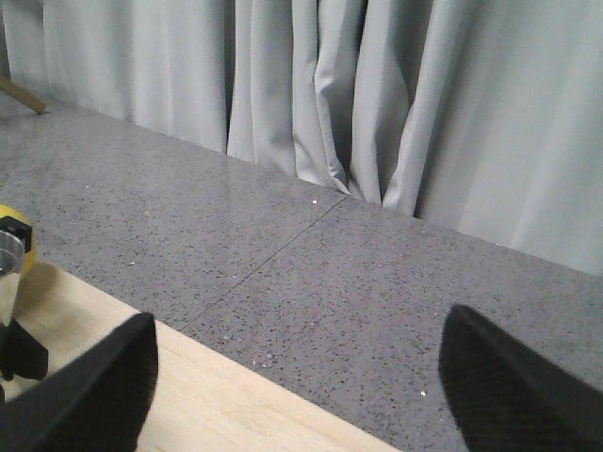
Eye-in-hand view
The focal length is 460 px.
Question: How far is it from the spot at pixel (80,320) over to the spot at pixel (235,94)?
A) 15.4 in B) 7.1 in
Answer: A)

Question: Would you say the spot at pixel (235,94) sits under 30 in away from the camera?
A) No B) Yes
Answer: B)

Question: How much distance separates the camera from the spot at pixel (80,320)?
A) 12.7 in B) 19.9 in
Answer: A)

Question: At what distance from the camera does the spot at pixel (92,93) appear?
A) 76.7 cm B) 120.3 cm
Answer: A)

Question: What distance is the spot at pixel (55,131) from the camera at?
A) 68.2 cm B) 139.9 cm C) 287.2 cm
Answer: A)

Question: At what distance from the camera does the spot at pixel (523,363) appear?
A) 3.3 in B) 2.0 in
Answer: A)

